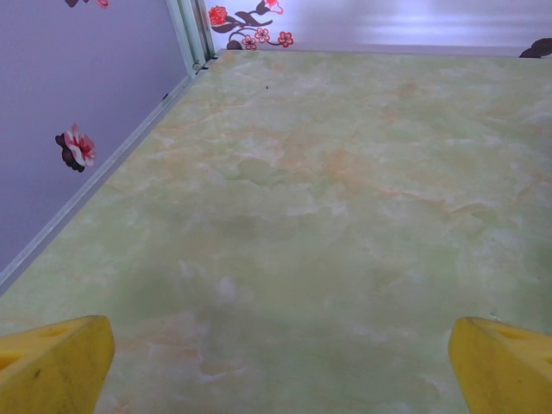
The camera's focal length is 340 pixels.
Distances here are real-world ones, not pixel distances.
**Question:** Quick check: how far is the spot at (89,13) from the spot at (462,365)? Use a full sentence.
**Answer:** The actual distance between the spot at (89,13) and the spot at (462,365) is close to 0.384m.

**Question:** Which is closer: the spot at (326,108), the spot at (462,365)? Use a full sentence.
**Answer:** In this photo, of the spot at (326,108) and the spot at (462,365), the one closer to the camera is the spot at (462,365).

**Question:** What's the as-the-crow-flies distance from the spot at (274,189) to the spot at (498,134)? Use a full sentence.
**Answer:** A string stretched from the spot at (274,189) to the spot at (498,134) would measure 0.178m.

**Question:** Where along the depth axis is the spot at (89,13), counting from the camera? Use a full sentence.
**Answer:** Looking through the camera, the spot at (89,13) is about 0.310m away.

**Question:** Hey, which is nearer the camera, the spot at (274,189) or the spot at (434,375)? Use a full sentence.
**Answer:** Measured from the camera, the closer of the spot at (274,189) and the spot at (434,375) is the spot at (434,375).

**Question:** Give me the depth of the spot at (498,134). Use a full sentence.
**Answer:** The distance between the lens and the spot at (498,134) is 0.258m.

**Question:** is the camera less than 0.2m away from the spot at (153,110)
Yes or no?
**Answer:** no

